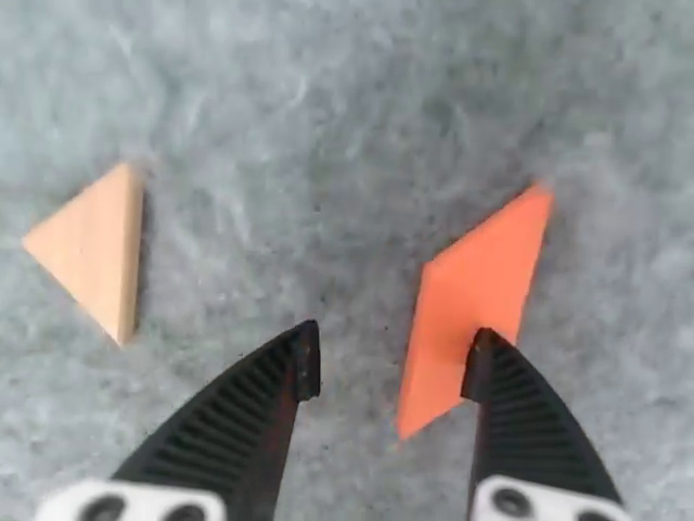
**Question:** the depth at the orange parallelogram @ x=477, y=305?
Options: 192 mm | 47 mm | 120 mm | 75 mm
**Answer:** 120 mm

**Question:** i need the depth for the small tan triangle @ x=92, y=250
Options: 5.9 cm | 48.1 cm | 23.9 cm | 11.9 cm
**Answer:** 11.9 cm

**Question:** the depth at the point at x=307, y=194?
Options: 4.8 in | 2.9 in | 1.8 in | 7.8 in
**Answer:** 4.8 in

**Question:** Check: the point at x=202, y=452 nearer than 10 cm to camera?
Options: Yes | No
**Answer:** Yes

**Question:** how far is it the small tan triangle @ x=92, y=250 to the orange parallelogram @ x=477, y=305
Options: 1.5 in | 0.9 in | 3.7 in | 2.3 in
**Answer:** 3.7 in

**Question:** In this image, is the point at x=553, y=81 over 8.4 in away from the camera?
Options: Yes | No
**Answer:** No

